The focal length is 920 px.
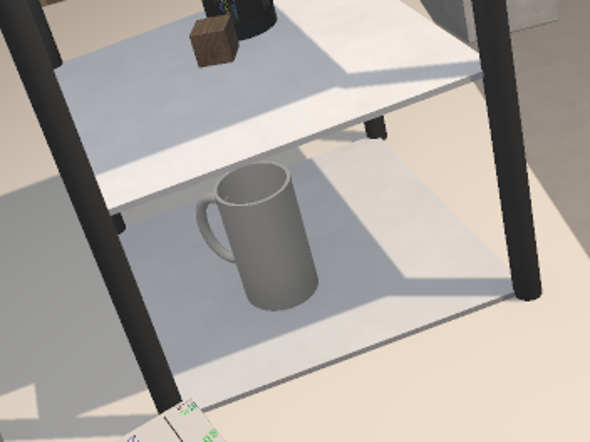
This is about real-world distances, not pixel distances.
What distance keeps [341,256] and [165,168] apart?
0.849 ft

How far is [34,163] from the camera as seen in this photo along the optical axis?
1.172 m

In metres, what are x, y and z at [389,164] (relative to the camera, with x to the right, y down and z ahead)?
(0.096, -0.058, 0.980)

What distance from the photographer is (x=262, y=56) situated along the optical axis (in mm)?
781

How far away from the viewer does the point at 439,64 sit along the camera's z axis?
0.698m

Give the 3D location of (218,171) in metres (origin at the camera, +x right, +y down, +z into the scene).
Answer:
(-0.053, -0.034, 0.648)

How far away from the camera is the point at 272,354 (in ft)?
2.582

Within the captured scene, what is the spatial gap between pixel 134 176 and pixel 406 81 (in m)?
0.209

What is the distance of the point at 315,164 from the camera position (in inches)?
39.78

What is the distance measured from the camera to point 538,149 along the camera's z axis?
2160 mm

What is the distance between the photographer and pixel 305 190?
97.5 cm

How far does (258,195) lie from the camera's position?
83.5cm
